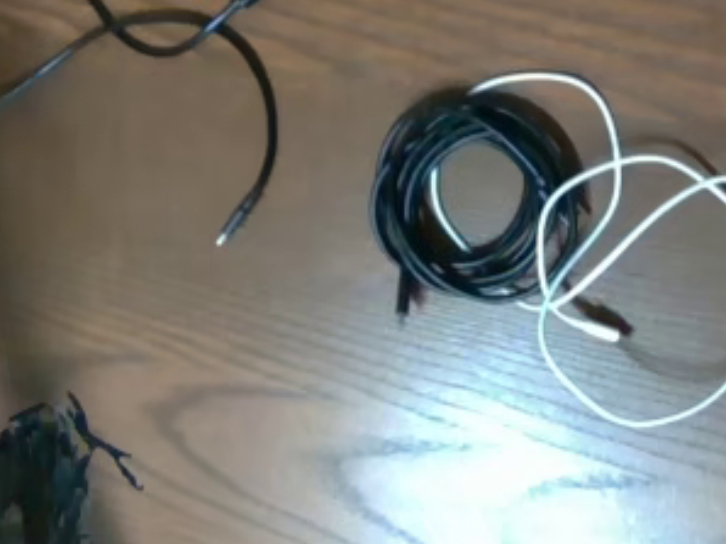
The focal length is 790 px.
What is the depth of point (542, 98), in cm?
40.3
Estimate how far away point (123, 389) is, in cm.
48.3
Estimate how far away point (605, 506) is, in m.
0.41
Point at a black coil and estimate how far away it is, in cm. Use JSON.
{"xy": [488, 269], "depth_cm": 41.0}
